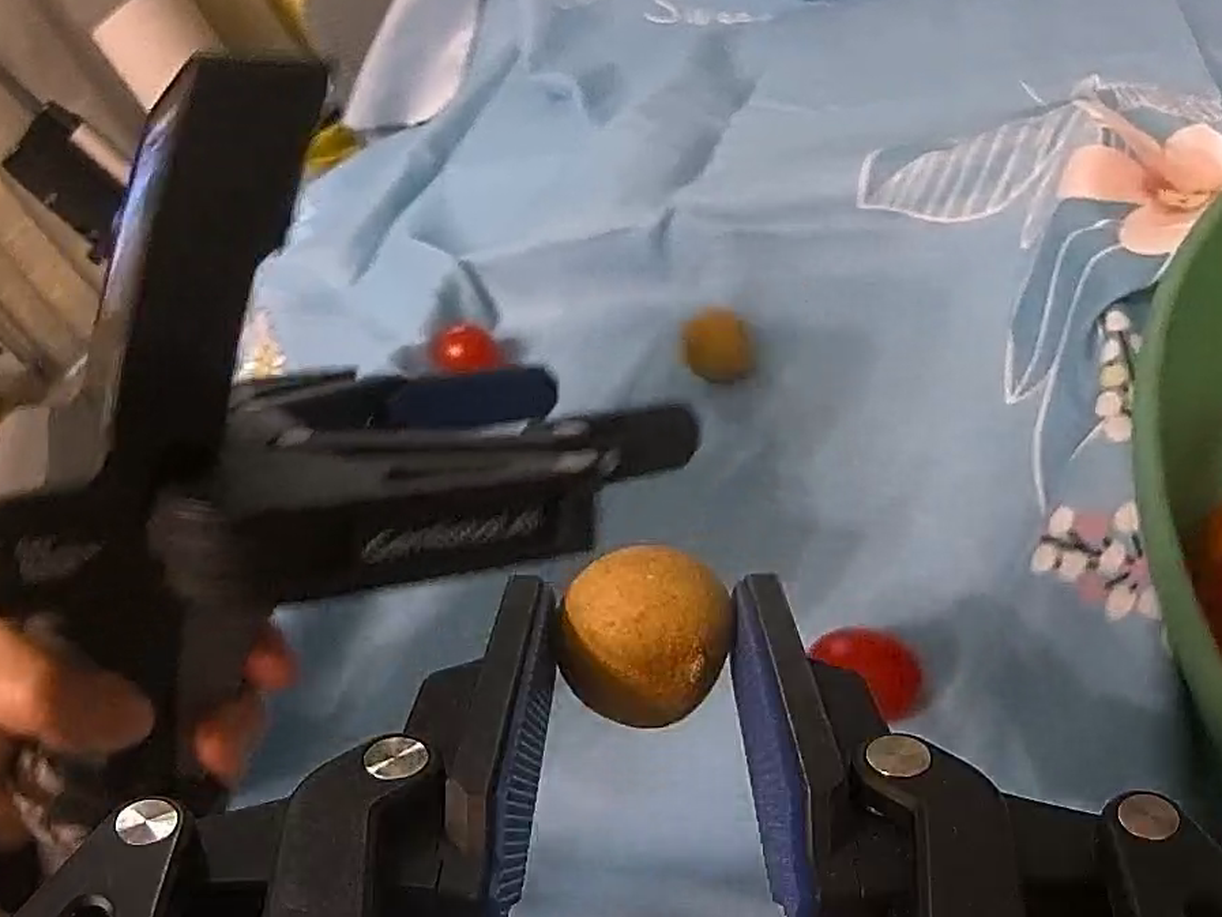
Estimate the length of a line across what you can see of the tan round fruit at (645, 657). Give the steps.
Actual size ≈ 2.6 cm
Edge pixels: (645, 545), (645, 728)
Apparent size = 728 − 545 = 183 px
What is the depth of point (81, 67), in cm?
126.8
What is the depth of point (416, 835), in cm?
7.2
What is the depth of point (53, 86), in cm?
129.4
